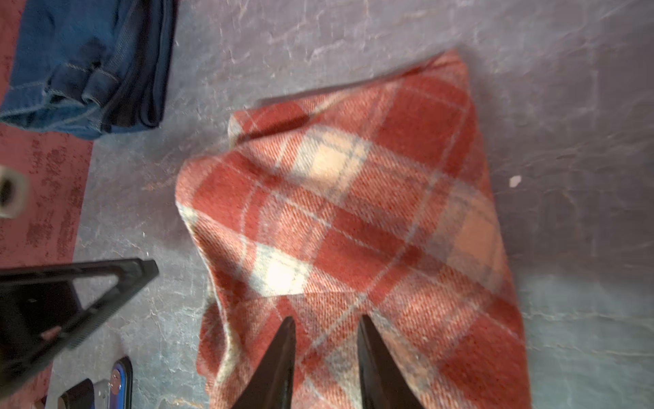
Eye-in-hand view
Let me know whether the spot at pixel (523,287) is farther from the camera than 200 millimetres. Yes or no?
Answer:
no
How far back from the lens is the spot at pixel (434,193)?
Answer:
131 millimetres
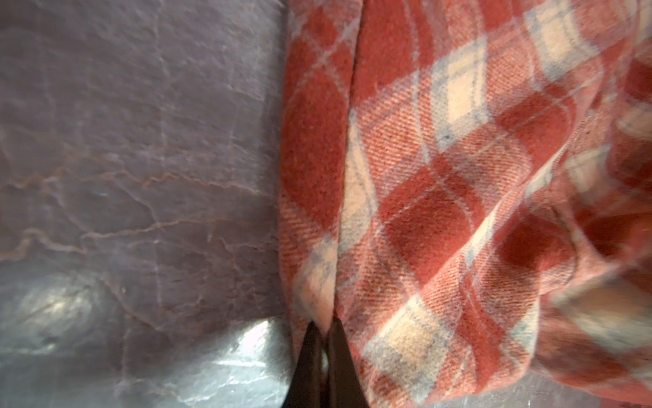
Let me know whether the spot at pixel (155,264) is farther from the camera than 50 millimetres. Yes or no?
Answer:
yes
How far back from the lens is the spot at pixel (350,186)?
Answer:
97 millimetres
